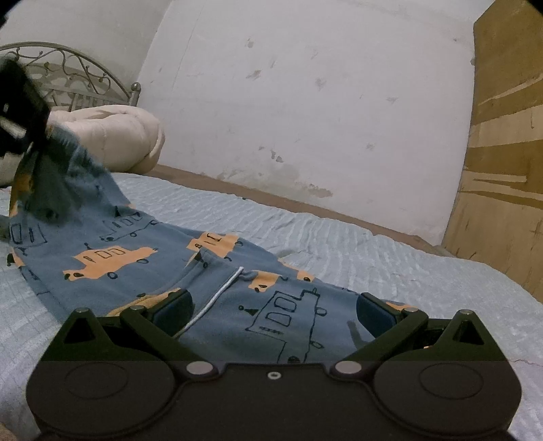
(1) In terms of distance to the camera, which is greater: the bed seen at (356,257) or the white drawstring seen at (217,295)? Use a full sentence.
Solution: For the bed seen at (356,257) versus the white drawstring seen at (217,295), the deeper object is the bed.
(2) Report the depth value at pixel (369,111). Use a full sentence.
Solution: Relative to the camera, pixel (369,111) sits at a depth of 4.1 feet.
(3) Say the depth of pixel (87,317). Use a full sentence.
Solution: The z-distance from the camera to pixel (87,317) is 0.2 feet.
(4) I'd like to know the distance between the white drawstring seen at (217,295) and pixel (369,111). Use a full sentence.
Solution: Taking depth into account, the white drawstring seen at (217,295) and pixel (369,111) are 4.6 feet apart.
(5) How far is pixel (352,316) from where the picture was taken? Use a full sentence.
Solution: The estimated depth of pixel (352,316) from the camera is 0.6 feet.
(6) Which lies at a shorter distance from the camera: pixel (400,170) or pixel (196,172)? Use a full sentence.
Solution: Of pixel (400,170) and pixel (196,172), the camera is closer to pixel (400,170).
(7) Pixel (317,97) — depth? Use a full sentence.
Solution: The camera sees pixel (317,97) at a depth of 4.2 feet.
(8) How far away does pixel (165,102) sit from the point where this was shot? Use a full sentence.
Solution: Along the camera's viewing axis, pixel (165,102) is 4.8 feet out.
